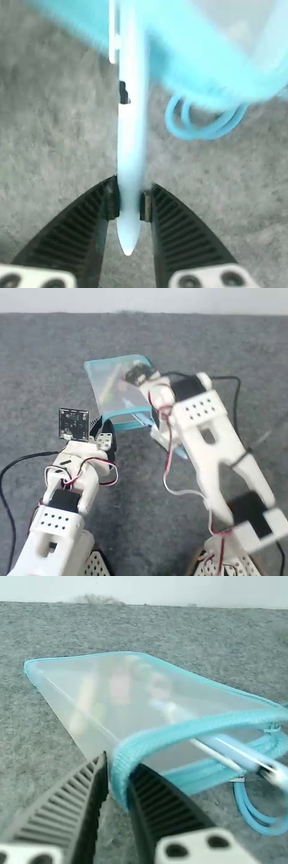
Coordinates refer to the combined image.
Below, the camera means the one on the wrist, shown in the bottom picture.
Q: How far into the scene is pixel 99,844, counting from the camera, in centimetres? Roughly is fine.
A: 18 cm
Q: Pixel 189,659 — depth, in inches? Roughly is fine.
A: 13 in
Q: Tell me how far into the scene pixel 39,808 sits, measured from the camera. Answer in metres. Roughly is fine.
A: 0.09 m
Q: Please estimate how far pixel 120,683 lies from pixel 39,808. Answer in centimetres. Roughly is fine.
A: 18 cm
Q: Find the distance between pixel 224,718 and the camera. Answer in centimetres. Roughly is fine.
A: 13 cm
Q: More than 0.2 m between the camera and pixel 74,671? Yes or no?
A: yes
